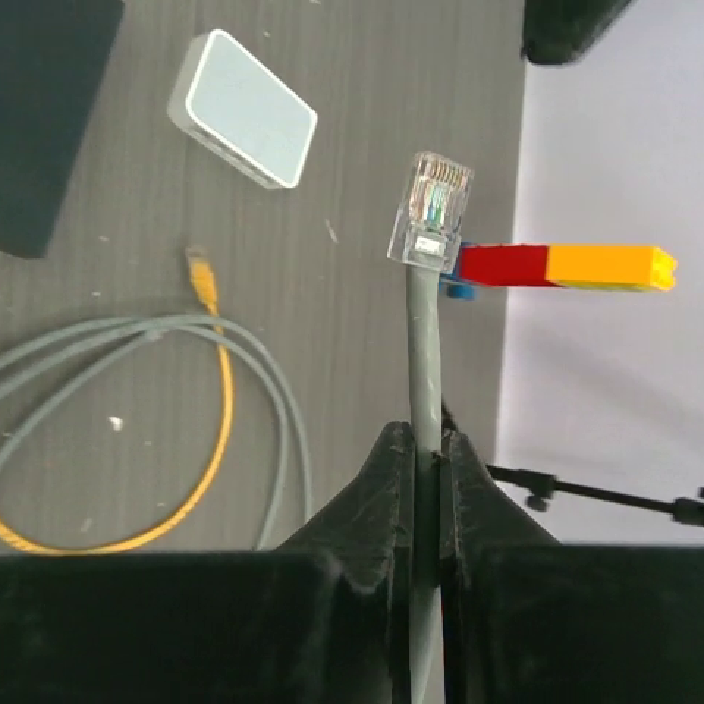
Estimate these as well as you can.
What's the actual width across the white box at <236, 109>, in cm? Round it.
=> 10 cm.
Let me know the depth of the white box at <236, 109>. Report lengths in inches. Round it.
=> 17 in.
